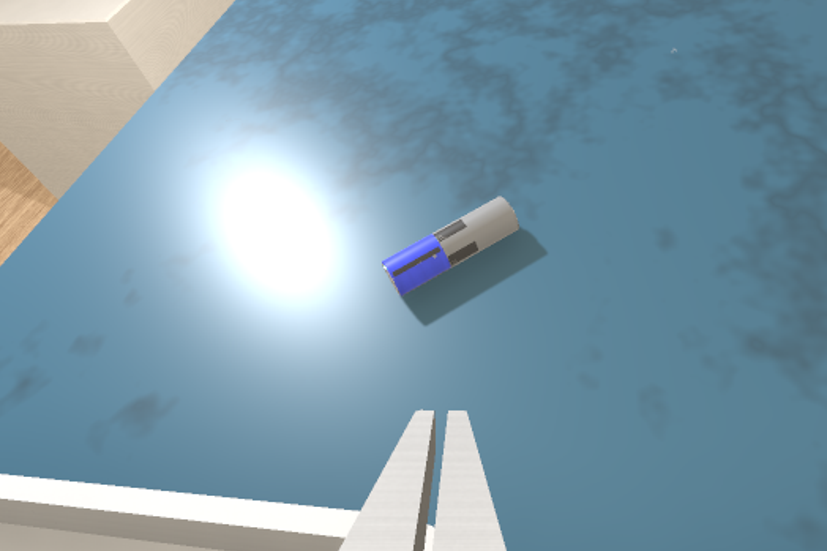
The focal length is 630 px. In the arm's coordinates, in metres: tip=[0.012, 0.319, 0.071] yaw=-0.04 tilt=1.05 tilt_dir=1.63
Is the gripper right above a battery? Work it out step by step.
Battery: at (450, 245)
Spot straight below the gripper: (490, 516)
Error right in the picture ≈ -0.012 m
Error up in the picture ≈ 0.086 m
Picture right, in the arm's axes = (cos(yaw), sin(yaw)) = (cos(-0.04), sin(-0.04)) = (0.999, -0.040)
Picture up, in the arm's axes = (-sin(yaw), cos(yaw)) = (0.040, 0.999)
Move = error right × picture right + error up × picture up = -0.012 × (0.999, -0.040) + 0.086 × (0.040, 0.999) = (-0.009, 0.086) m
Goal = tip + move = (0.012, 0.319) + (-0.009, 0.086) = (0.003, 0.405) m
Length of the move = √((-0.009)² + 0.086²) = 0.086 m
Lined up (within 0.02 m)? 0.086 ≥ 0.02, so no
